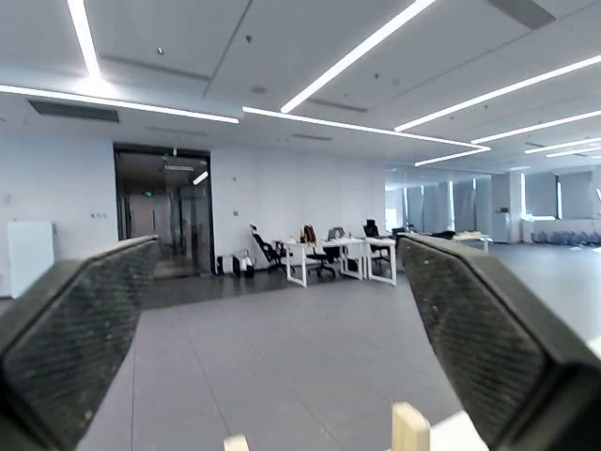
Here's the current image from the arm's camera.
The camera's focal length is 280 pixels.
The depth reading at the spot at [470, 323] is six centimetres.
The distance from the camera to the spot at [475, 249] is seven centimetres.
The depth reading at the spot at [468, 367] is six centimetres.
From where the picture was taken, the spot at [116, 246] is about seven centimetres away.
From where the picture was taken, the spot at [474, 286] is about six centimetres away.
